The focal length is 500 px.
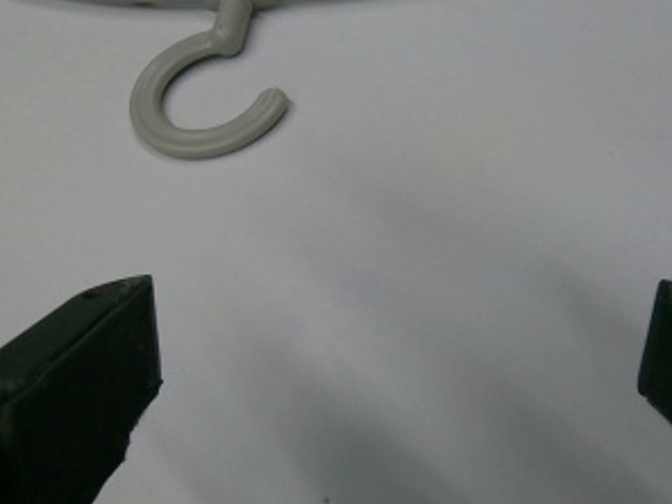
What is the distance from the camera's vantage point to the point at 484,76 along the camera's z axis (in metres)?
0.184

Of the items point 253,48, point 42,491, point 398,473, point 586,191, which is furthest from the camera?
point 253,48

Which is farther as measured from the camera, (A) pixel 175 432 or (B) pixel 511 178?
(B) pixel 511 178

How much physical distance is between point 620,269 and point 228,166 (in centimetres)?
13.0

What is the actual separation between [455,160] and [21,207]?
0.155m

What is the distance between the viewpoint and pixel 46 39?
23.5cm

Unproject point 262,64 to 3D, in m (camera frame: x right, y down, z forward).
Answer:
(-0.030, -0.077, 0.203)

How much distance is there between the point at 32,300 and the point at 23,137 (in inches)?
3.14

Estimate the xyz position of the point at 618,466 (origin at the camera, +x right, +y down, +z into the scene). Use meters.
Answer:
(0.066, 0.050, 0.112)

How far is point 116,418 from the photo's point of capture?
0.077 meters

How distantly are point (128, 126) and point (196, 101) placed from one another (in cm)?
2.8

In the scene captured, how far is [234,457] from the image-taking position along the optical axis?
125mm

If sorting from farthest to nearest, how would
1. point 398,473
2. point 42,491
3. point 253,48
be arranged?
1. point 253,48
2. point 398,473
3. point 42,491

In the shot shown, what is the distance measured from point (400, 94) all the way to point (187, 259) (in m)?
0.098

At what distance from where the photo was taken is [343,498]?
117mm

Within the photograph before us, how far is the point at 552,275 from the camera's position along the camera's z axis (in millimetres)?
139

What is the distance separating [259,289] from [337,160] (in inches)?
2.12

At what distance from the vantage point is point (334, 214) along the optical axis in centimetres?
16.0

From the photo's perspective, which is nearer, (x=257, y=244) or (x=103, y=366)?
(x=103, y=366)

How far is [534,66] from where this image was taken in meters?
0.182

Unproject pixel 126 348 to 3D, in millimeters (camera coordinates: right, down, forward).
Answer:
(-33, 15, 79)

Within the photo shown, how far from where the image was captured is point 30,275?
16.4 cm

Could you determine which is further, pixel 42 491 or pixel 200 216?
pixel 200 216
